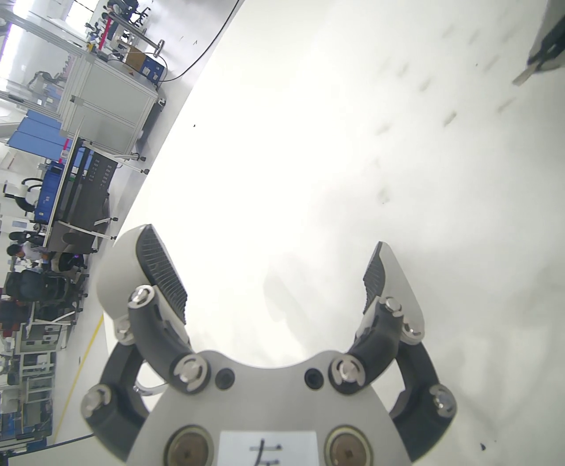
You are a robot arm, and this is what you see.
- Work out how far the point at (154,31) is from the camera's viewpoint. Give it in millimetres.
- 3719 millimetres.
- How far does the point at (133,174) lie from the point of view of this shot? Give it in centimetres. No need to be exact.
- 271 centimetres.
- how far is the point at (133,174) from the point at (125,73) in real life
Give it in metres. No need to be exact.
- 1.15 metres.
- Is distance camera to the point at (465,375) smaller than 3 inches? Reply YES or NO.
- NO.
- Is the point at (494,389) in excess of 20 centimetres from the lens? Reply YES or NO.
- NO.
